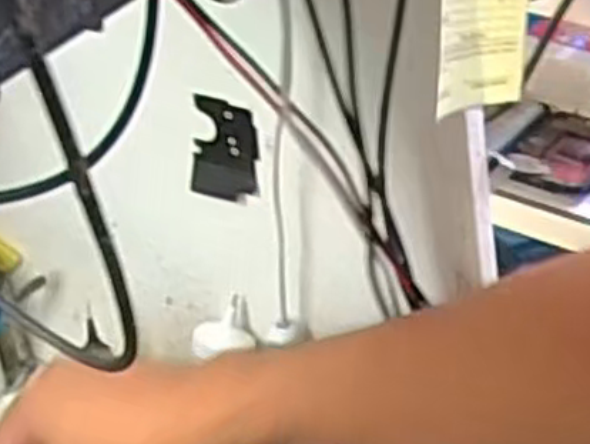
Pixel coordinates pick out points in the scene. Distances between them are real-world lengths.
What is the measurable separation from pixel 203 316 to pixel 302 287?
8.5 cm

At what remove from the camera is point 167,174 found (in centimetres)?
56.1

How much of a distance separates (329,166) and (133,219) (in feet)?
0.675

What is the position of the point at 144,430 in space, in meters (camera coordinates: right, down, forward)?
(-0.070, 0.097, 0.461)

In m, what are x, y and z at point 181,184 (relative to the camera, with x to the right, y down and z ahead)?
(-0.063, -0.020, 0.559)

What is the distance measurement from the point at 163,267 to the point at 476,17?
0.266 meters

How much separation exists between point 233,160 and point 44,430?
0.167m

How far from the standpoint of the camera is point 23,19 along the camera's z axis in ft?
1.038

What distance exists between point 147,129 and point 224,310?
0.122m

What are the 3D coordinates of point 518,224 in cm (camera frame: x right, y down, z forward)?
(16.6, 0.2, 75.4)

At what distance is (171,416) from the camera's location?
0.459 meters

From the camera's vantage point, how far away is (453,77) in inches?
16.75

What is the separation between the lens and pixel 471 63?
438mm

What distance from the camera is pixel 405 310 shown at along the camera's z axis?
0.474 m

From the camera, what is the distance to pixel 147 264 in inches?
24.17

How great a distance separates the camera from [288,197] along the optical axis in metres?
0.527

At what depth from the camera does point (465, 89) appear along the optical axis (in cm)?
43.7
